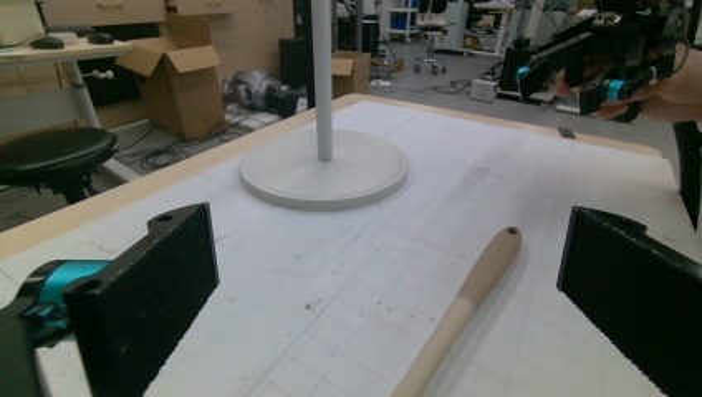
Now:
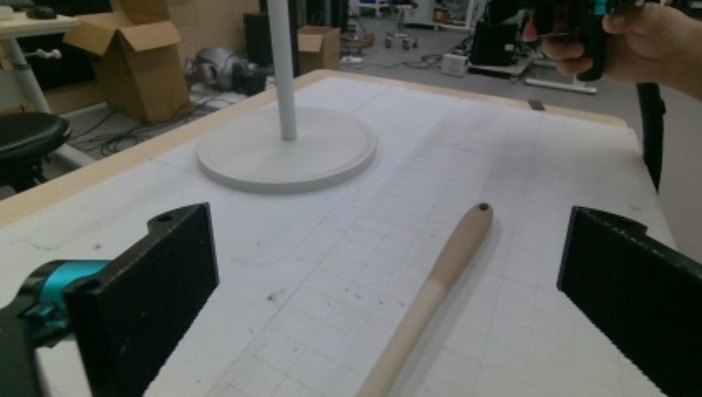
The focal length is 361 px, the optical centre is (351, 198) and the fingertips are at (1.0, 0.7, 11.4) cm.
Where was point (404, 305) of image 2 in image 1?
[434, 320]
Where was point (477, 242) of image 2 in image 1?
[505, 264]
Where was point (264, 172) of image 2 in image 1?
[301, 190]
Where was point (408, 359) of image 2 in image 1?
[437, 371]
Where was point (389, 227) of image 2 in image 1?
[420, 246]
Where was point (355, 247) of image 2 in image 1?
[387, 263]
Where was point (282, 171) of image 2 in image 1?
[318, 189]
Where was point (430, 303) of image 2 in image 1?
[459, 320]
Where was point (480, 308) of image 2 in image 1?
[508, 327]
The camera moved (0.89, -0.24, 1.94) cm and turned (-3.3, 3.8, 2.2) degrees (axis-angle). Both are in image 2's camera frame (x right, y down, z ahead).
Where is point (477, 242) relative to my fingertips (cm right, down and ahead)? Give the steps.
Match in image 1: (505, 264)
Lens distortion: small
Corrected for the turn = (505, 264) rotated by (3.3, -3.8, -2.2) degrees = (478, 236)
Disparity in y = 236 - 242 = -6 px, too small to triangulate
Depth ~ 28.2 cm
Right of the camera = (x - centre x) * depth / focal length = (477 - 351) * 28.2 / 361 = 9.8 cm
Down from the camera = (y - centre y) * depth / focal length = (242 - 198) * 28.2 / 361 = 3.4 cm
From the fingertips = (right, down, depth) - fingertips = (9.8, 3.4, 28.2) - (1.0, 0.7, 11.4) = (8.8, 2.7, 16.8) cm
Between the fingers? no
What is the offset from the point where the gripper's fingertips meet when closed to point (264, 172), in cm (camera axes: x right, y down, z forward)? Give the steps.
Match in image 1: (301, 190)
Lens distortion: small, but the shift is too small to rely on once the turn is undone
Depth ~ 36.2 cm
Right of the camera = (x - centre x) * depth / focal length = (264 - 351) * 36.2 / 361 = -8.7 cm
Down from the camera = (y - centre y) * depth / focal length = (172 - 198) * 36.2 / 361 = -2.6 cm
From the fingertips = (right, down, depth) - fingertips = (-8.7, -2.6, 36.2) - (1.0, 0.7, 11.4) = (-9.7, -3.3, 24.8) cm
Between the fingers? no
